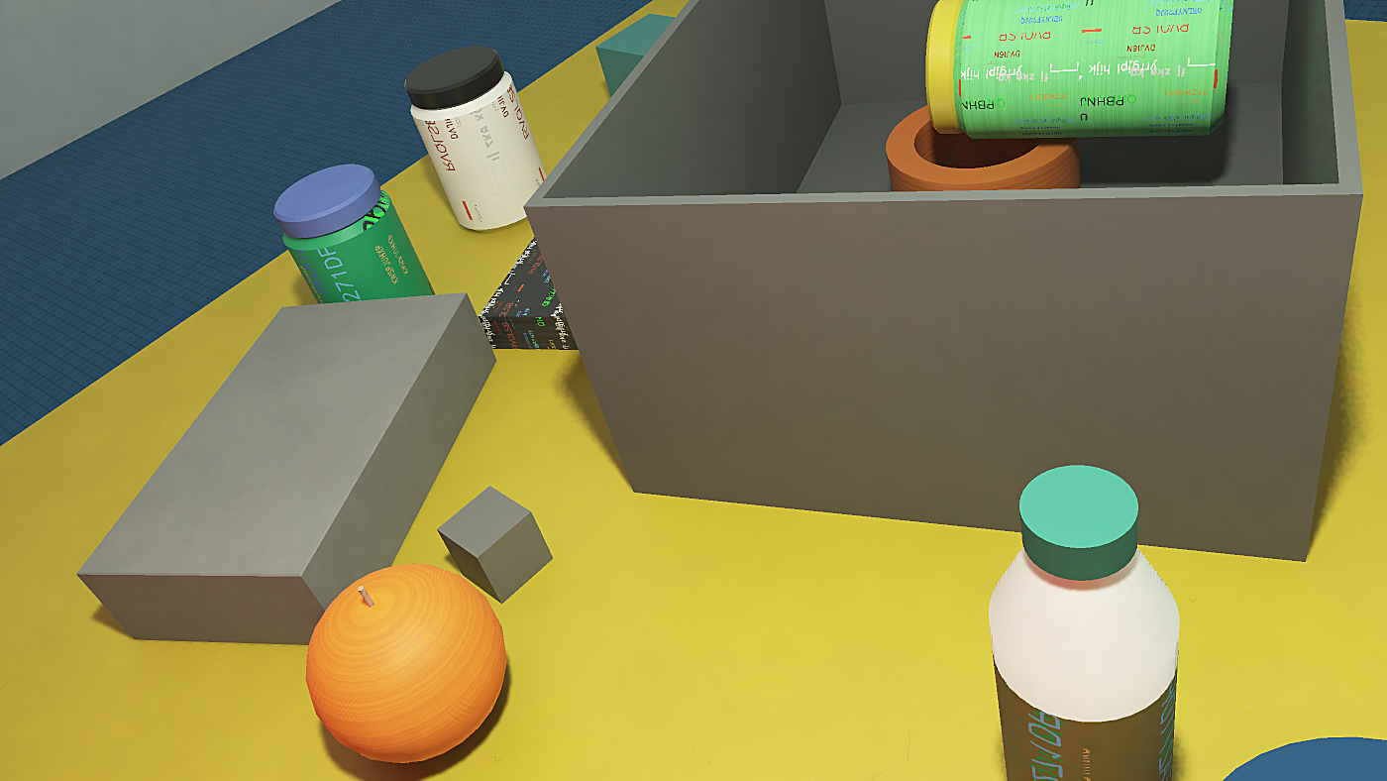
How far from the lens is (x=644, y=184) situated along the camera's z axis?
1.797 feet

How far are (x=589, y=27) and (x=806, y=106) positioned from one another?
2488 millimetres

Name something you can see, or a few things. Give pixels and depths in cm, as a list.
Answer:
- box [295, 473]: 56.0 cm

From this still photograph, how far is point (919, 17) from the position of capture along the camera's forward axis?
76.3 cm

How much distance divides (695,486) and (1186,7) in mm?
337

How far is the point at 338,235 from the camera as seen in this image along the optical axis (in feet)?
2.171

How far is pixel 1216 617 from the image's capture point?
43.6 centimetres

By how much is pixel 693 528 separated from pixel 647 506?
0.031 m

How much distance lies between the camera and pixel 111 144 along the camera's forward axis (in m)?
3.289

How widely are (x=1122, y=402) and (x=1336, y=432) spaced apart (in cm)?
13.7

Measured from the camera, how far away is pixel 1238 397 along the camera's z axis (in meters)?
0.405

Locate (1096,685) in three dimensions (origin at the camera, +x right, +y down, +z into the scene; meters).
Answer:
(0.110, 0.081, 0.308)

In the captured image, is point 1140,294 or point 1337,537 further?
point 1337,537

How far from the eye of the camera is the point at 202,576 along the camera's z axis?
0.519 metres

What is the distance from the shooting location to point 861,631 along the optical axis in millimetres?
471

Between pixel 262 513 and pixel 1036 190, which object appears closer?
pixel 1036 190

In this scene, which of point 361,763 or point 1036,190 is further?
point 361,763

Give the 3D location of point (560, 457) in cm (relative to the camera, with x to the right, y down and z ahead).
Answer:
(-7.2, 3.6, 60.3)
